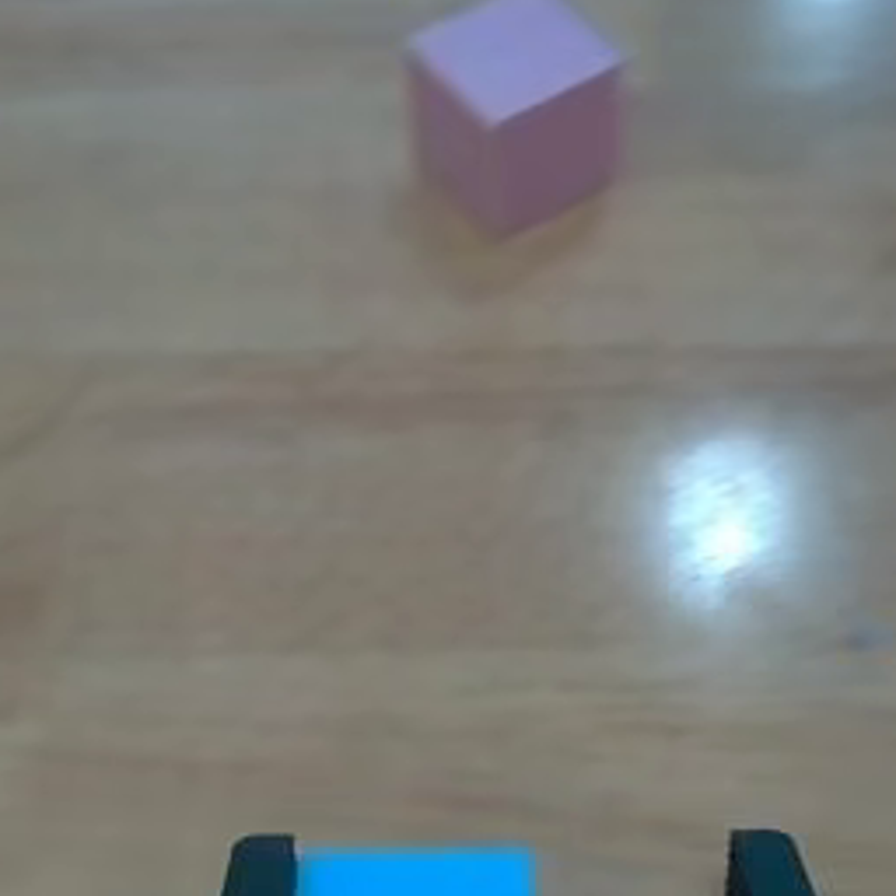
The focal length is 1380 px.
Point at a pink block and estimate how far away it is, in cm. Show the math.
Position in the image: (519, 85)
Endpoints: (418, 154), (622, 62)
Span in pixels = sqrt((622 - 418)^2 + (154 - 62)^2) = 224 px
Real span: about 4.5 cm
Depth = focal length * real span / span in pixels = 1380 * 4.5 / 224 = 27.7 cm
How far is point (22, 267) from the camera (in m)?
0.277
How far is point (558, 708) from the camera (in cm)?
21.8
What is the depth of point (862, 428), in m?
0.243
